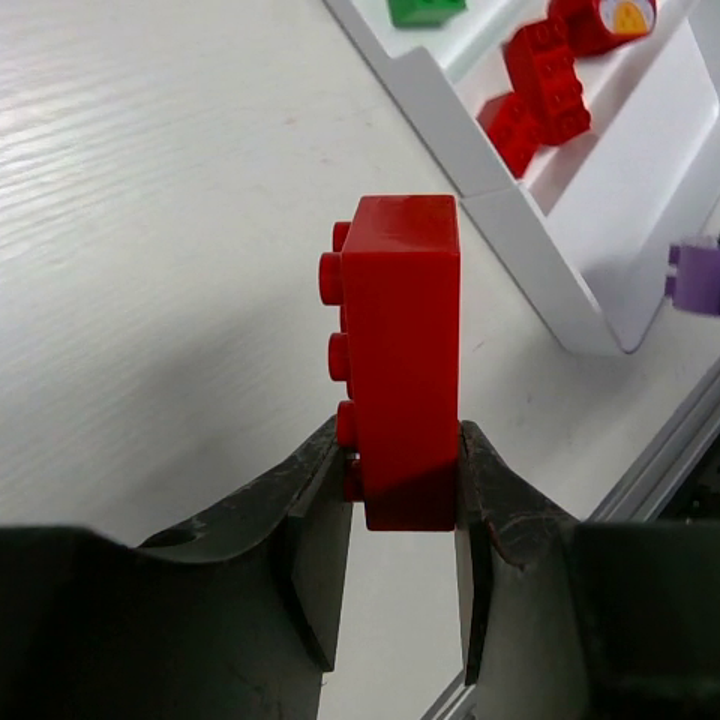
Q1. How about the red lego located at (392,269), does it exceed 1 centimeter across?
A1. Yep.

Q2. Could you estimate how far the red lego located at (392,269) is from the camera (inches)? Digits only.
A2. 3.8

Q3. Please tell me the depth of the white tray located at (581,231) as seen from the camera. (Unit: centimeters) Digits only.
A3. 36.9

